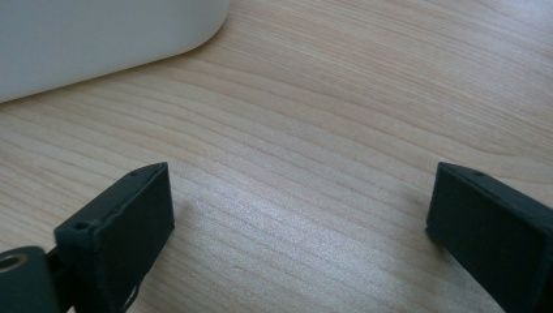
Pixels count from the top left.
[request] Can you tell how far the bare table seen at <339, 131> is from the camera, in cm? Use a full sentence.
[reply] Relative to the camera, the bare table seen at <339, 131> sits at a depth of 11.9 cm.
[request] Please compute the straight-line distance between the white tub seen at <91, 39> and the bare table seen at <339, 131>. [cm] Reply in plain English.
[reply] Straight-line distance, the white tub seen at <91, 39> to the bare table seen at <339, 131>: 10.5 cm.
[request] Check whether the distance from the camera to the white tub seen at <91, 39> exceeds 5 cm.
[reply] Yes
